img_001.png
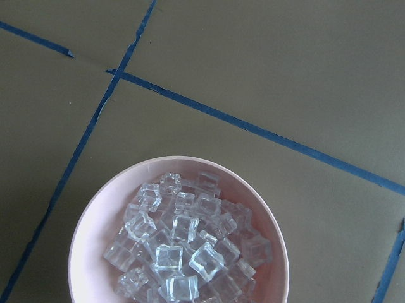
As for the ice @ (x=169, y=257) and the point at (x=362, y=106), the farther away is the point at (x=362, y=106).
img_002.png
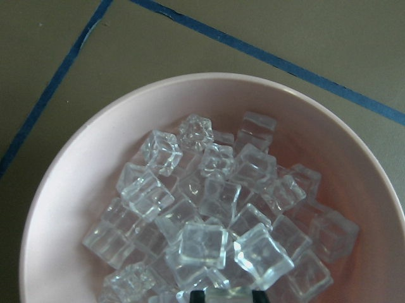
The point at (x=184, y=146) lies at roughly 8.0 inches from the camera.
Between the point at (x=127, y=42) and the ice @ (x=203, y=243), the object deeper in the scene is the point at (x=127, y=42).
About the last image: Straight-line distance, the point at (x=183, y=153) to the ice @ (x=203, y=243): 2.4 inches.
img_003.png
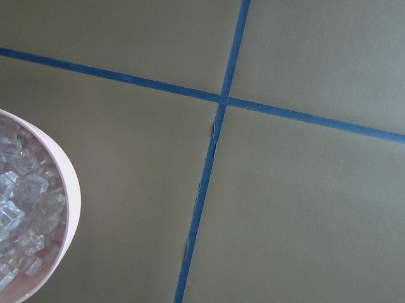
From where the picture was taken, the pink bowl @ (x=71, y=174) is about 11.9 inches away.
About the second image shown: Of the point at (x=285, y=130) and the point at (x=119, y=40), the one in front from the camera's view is the point at (x=285, y=130).
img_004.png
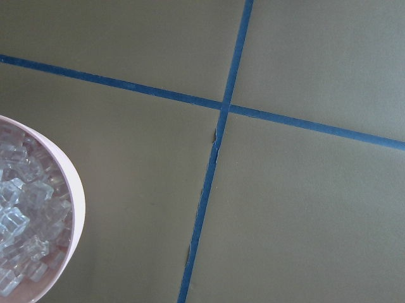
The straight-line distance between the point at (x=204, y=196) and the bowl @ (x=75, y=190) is 6.0 inches.
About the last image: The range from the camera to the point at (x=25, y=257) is 12.4 inches.
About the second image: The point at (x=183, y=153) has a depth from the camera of 8.0 inches.
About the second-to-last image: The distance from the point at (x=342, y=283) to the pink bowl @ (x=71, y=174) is 13.6 inches.
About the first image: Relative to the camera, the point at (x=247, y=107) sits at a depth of 14.9 inches.
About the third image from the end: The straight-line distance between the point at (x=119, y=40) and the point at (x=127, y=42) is 0.3 inches.
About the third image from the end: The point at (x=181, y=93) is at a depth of 7.0 inches.
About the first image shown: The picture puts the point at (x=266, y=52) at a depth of 15.2 inches.
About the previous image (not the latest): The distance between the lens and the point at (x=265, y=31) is 14.1 inches.
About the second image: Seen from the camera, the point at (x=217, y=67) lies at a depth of 10.7 inches.
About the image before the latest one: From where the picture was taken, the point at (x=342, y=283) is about 14.4 inches away.
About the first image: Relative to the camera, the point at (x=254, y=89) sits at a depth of 15.0 inches.
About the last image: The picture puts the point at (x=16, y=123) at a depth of 10.7 inches.
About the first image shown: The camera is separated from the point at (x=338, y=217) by 13.6 inches.
